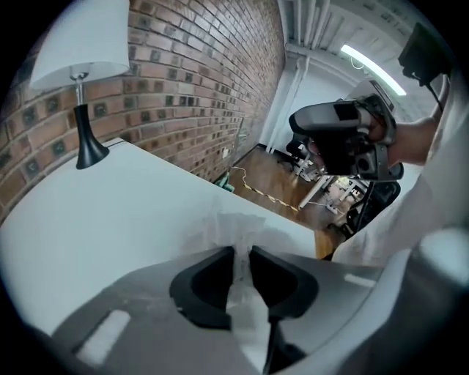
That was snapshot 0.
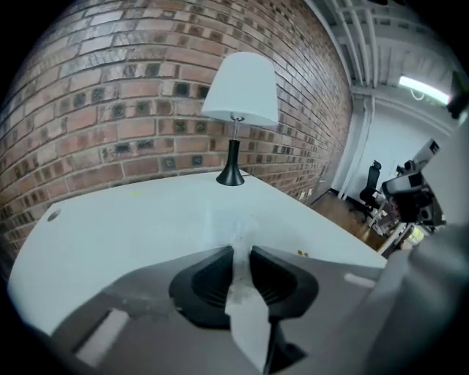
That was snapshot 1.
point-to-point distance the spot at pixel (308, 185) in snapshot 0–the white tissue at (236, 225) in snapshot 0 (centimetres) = 231
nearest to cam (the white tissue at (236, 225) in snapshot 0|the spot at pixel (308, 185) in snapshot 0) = white tissue at (236, 225) in snapshot 0
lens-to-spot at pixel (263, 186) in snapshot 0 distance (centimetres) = 152
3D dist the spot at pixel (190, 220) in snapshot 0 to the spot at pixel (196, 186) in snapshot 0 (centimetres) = 6
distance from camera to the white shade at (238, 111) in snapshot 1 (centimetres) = 19
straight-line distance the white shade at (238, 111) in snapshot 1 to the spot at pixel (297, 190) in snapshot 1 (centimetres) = 104
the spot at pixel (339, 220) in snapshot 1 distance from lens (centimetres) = 137
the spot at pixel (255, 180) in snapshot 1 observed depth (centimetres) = 41
